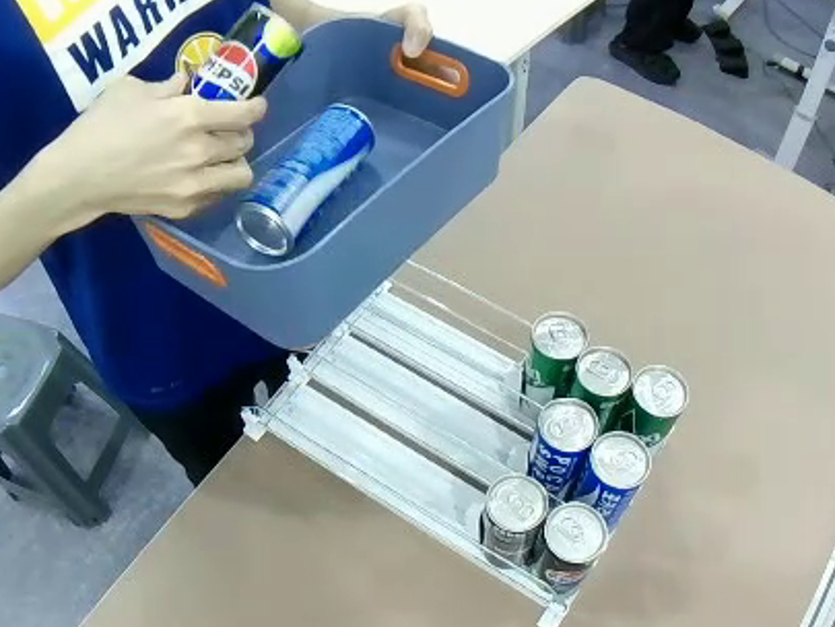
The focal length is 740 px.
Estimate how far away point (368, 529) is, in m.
0.728
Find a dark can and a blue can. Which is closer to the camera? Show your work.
Dark can: pixel (236, 64), depth ≈ 45.6 cm
Blue can: pixel (302, 147), depth ≈ 53.2 cm
Compare the depths: 45.6 < 53.2
Closer: dark can
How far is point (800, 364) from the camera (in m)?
0.793
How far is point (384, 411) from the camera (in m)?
0.779
